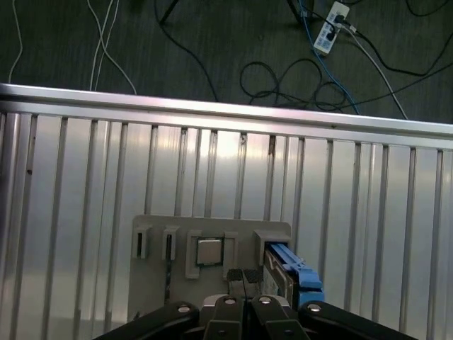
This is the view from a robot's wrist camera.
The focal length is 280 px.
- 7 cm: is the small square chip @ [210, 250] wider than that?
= Nope.
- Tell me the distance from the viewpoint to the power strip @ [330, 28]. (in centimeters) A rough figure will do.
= 124
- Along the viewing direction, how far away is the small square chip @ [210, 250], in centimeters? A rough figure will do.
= 36
